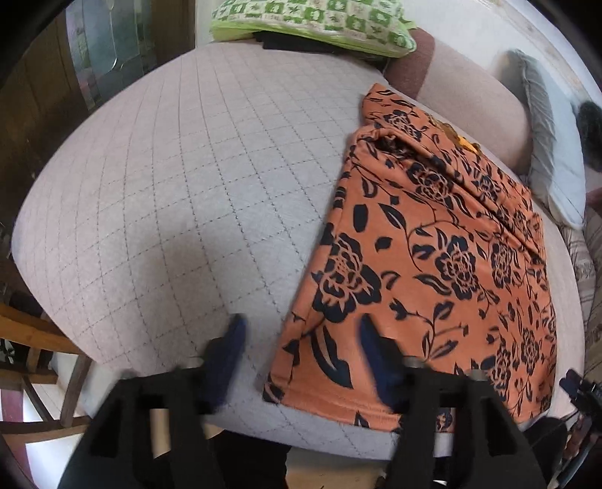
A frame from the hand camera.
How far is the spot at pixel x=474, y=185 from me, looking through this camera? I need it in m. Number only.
0.251
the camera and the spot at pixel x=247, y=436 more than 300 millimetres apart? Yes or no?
no
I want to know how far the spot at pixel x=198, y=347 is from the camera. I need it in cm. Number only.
14.4
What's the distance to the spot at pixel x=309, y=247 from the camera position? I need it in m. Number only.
0.188
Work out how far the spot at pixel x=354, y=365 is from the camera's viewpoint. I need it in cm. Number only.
14.8
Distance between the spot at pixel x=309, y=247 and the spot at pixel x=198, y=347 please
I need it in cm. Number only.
11.4
